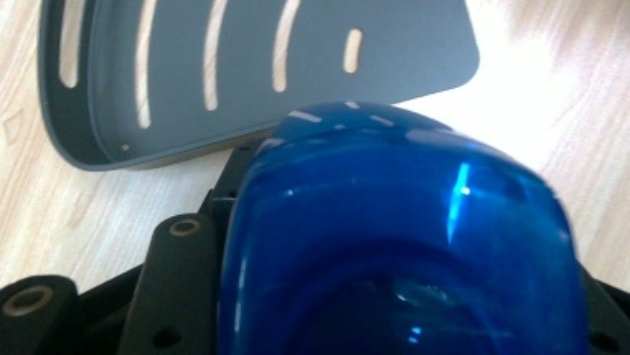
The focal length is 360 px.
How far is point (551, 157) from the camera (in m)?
0.196
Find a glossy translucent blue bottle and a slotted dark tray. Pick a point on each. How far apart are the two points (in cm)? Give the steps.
Glossy translucent blue bottle: pixel (401, 253), depth ~ 6.5 cm
Slotted dark tray: pixel (418, 53), depth ~ 19.9 cm
Difference in the image plane ~ 8.9 cm
Depth difference = 19.9 - 6.5 = 13.4 cm
Straight-line distance = sqrt(difference in the image plane**2 + depth difference**2) = sqrt(8.9**2 + 13.4**2) = 16.1 cm
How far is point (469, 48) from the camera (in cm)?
19.7
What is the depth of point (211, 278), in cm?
6.5
